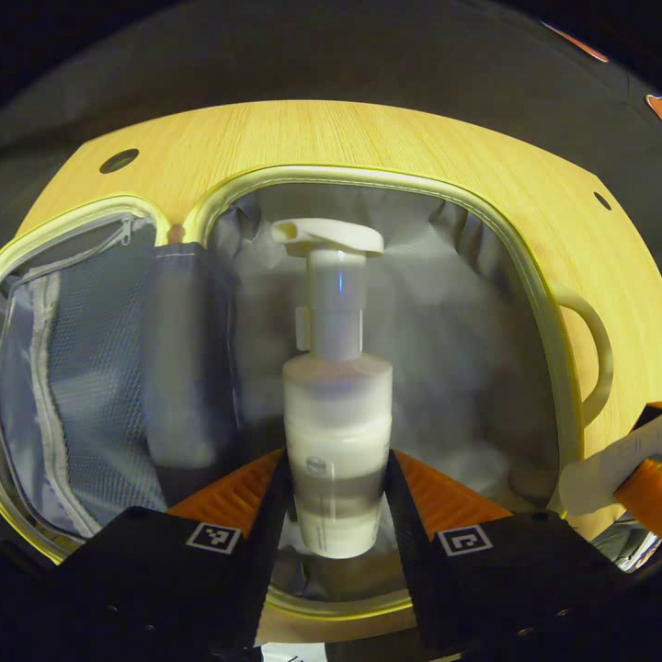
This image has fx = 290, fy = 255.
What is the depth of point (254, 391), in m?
0.18
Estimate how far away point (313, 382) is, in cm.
10.2
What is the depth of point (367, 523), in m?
0.12
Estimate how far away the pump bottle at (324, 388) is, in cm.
11.0
